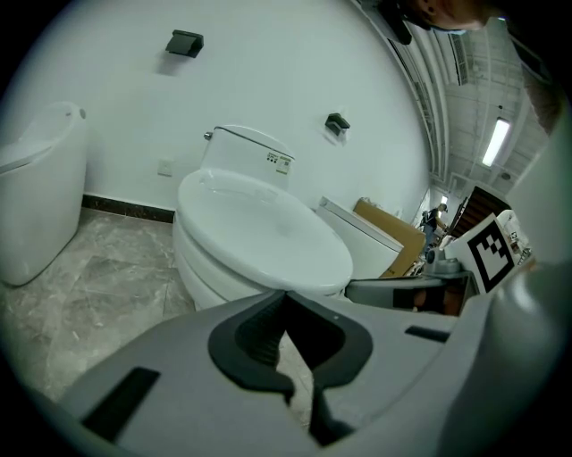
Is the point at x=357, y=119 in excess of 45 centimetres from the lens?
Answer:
Yes.
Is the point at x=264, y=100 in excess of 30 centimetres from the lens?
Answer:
Yes.
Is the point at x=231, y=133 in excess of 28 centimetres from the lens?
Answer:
Yes.
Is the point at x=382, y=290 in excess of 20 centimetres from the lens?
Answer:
No.
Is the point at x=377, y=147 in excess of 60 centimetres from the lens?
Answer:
Yes.
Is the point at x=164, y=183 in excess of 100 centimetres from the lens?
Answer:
No.
